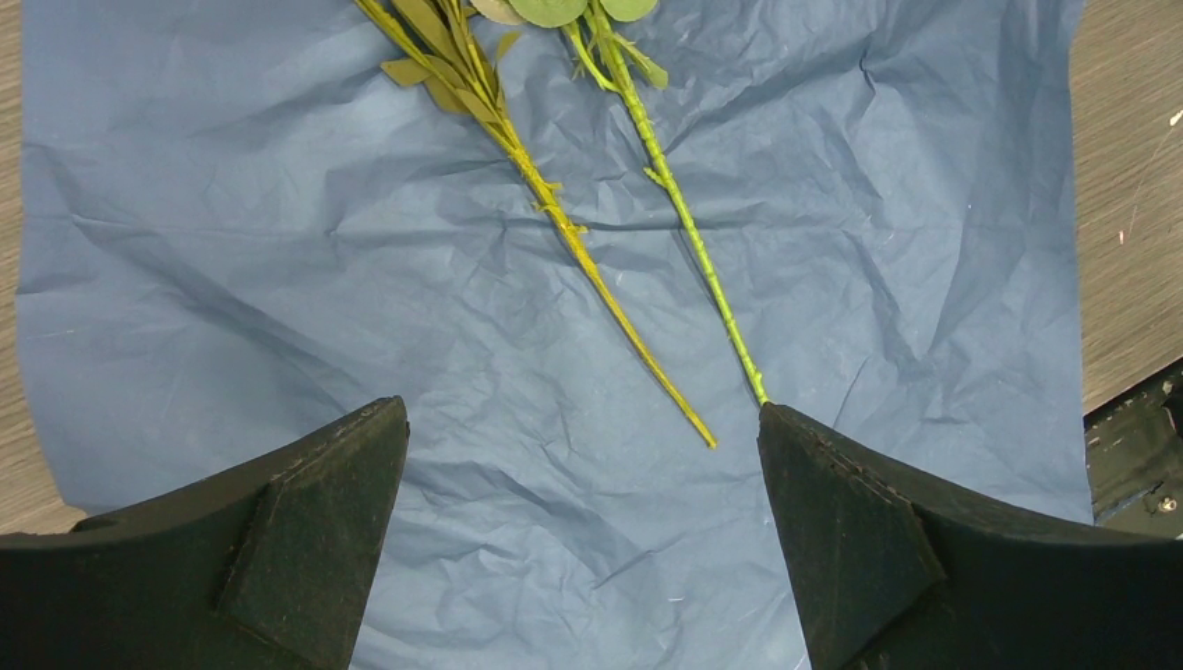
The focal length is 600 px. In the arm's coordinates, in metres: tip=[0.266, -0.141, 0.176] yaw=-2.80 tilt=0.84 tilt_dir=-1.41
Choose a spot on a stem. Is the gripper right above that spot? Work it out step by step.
Stem: at (511, 143)
Spot straight below the gripper: (521, 359)
Error right in the picture ≈ -0.007 m
Error up in the picture ≈ 0.101 m
Picture right, in the arm's axes = (cos(yaw), sin(yaw)) = (cos(-2.80), sin(-2.80)) = (-0.942, -0.335)
Picture up, in the arm's axes = (-sin(yaw), cos(yaw)) = (0.335, -0.942)
Move = error right · picture right + error up · picture up = -0.007 · (-0.942, -0.335) + 0.101 · (0.335, -0.942) = (0.040, -0.093) m
Goal = tip + move = (0.266, -0.141) + (0.040, -0.093) = (0.306, -0.234) m
Distance to move = √(0.040² + (-0.093)²) = 0.101 m
Lined up (within 0.02 m)? 0.101 ≥ 0.02, so no
